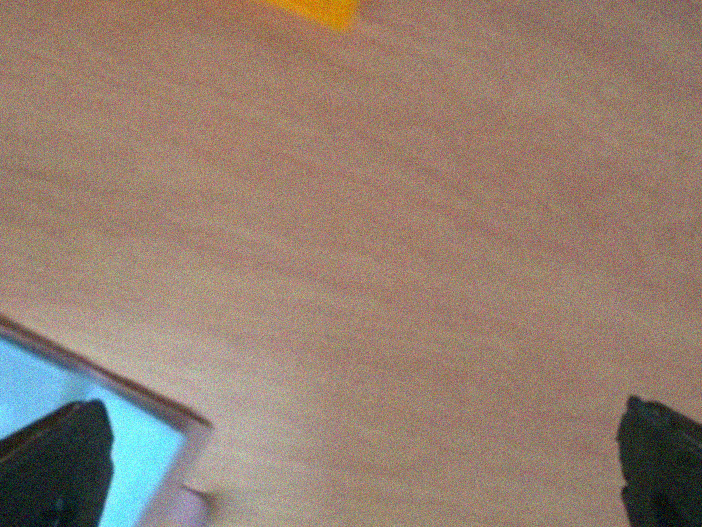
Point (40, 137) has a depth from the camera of 301 millimetres.
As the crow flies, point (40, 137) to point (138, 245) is 79 millimetres.
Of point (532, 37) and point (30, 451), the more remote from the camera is point (532, 37).
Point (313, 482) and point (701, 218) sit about 300 millimetres from each other.
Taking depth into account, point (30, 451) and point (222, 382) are 262 millimetres apart.
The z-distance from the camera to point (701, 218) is 352 millimetres.
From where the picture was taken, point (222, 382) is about 332 millimetres away.
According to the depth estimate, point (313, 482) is 347 millimetres from the camera.
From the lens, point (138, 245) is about 315 millimetres away.
